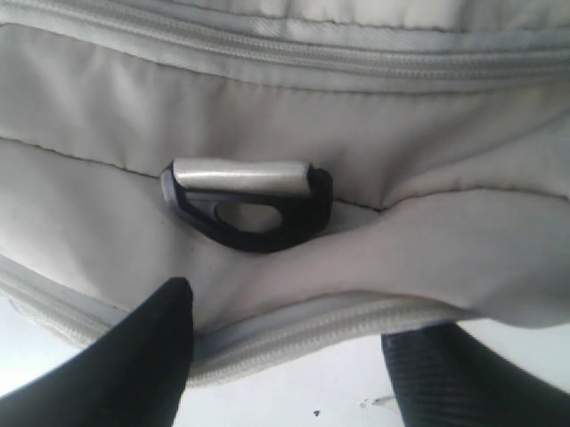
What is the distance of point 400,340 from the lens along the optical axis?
0.346 ft

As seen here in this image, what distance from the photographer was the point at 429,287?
9.7cm

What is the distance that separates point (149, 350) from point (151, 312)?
0.01m

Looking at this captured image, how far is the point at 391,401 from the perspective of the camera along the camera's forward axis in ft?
0.88

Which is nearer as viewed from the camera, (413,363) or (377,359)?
(413,363)

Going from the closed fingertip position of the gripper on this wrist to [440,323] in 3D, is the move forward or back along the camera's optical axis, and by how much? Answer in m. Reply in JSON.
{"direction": "back", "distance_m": 0.028}

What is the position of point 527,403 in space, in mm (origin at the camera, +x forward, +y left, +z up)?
(66, -36, -31)

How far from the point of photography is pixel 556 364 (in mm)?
222

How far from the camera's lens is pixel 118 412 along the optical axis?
0.07 meters

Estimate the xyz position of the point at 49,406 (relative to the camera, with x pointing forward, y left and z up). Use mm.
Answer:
(63, 33, -30)

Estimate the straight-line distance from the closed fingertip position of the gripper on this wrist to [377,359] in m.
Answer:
0.17

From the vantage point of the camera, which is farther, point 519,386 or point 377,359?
point 377,359

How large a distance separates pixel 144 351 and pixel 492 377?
6.2cm

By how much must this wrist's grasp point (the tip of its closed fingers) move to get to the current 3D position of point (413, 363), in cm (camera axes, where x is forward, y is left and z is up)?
(-2.2, -2.7, -0.5)

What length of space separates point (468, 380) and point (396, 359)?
3.6 cm

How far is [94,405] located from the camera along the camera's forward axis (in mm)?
64

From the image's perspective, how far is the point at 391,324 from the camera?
0.10m

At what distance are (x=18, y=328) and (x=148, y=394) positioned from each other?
330 millimetres

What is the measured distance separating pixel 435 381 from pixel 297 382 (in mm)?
213

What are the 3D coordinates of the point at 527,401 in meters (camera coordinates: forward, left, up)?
(0.066, -0.037, -0.031)

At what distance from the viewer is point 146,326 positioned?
9.0 cm

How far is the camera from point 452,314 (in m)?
0.09
